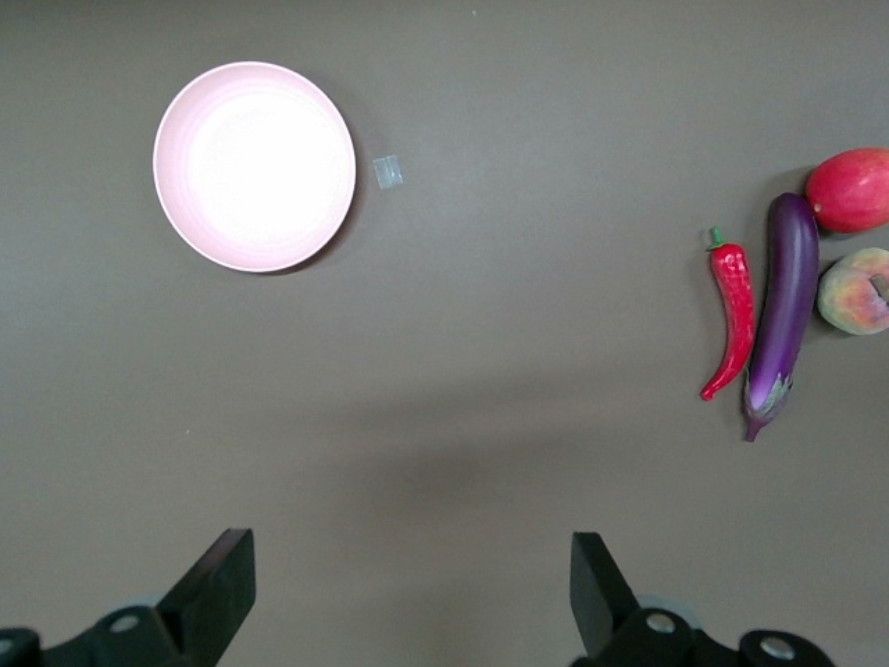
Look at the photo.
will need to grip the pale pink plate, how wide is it ~20.0 cm
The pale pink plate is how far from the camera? ~53.4 cm
